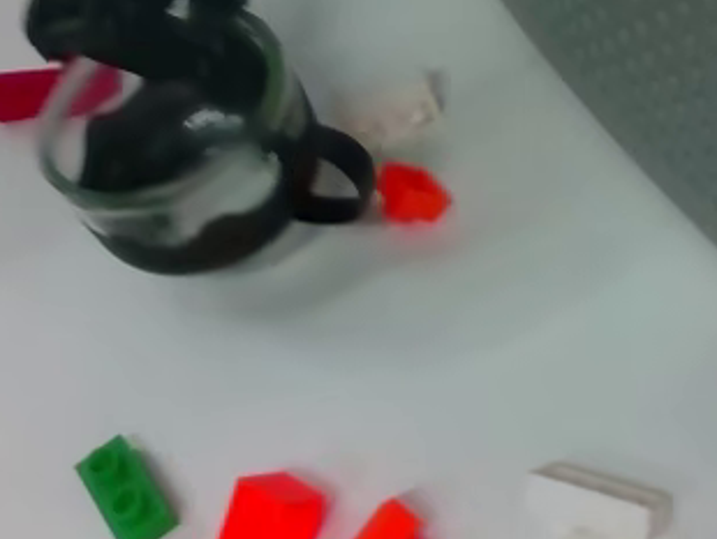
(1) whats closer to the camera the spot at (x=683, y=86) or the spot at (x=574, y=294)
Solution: The spot at (x=683, y=86)
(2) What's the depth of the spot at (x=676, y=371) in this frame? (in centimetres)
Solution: 36.5 centimeters
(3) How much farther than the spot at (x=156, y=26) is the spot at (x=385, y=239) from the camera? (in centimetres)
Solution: 6.5 centimeters
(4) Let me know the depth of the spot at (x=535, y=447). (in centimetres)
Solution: 36.8 centimeters
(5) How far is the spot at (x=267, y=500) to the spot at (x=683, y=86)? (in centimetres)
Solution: 14.7 centimeters
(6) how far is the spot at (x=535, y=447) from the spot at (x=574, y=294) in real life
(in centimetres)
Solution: 4.7 centimeters
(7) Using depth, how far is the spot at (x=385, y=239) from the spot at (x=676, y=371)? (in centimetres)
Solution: 10.2 centimeters
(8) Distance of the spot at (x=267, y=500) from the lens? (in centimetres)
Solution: 36.2 centimeters
